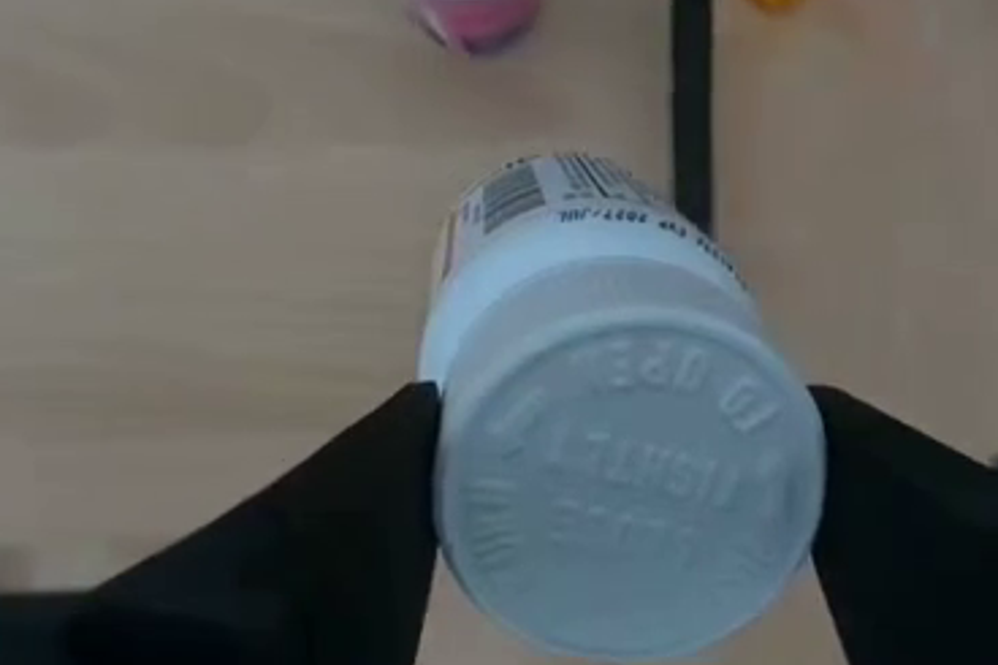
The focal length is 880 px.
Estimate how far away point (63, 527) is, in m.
0.255
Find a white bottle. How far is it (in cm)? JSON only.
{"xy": [611, 441], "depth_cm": 9.1}
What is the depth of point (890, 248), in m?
0.417
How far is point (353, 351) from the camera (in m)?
0.259
